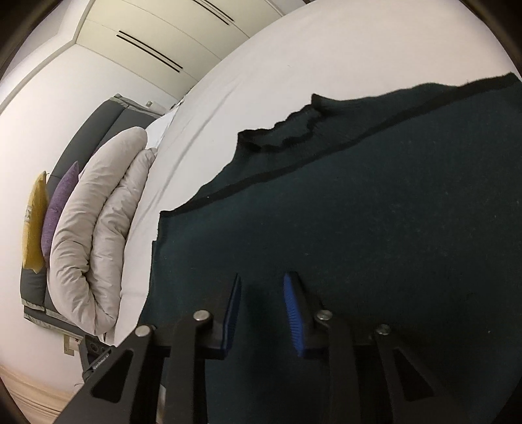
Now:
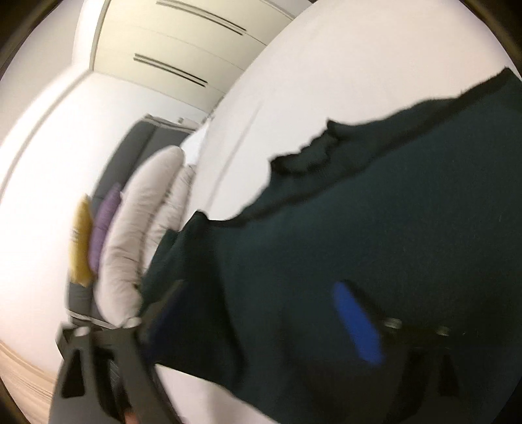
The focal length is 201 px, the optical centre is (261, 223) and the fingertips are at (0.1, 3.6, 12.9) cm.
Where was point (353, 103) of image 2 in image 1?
[342, 87]
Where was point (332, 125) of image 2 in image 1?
[319, 99]
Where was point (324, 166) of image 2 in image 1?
[303, 141]
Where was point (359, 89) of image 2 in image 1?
[350, 75]
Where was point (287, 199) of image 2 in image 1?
[256, 176]
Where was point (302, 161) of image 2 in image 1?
[277, 136]
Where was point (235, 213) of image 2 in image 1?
[191, 196]
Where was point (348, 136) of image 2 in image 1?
[335, 112]
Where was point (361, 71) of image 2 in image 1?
[353, 60]
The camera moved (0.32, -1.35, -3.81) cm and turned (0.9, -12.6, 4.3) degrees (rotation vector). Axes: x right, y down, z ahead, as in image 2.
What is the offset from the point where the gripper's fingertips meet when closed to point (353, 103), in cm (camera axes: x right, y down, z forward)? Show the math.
In image 1: (342, 87)
Lens distortion: too large to triangulate
Estimated depth ≈ 17.8 cm
Right of the camera ≈ 10.3 cm
Down from the camera ≈ -13.5 cm
Offset = (right, down, depth) − fingertips = (10.3, -13.5, 17.8) − (0.1, 3.6, 12.9) = (10.2, -17.1, 4.9) cm
Would the fingertips close on that exact spot? no
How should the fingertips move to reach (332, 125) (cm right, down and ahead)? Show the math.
In image 1: (319, 99)
Lens distortion: too large to triangulate
Estimated depth ≈ 17.7 cm
Right of the camera ≈ 7.3 cm
Down from the camera ≈ -10.0 cm
Offset = (right, down, depth) − fingertips = (7.3, -10.0, 17.7) − (0.1, 3.6, 12.9) = (7.2, -13.6, 4.8) cm
Would the fingertips close on that exact spot? no
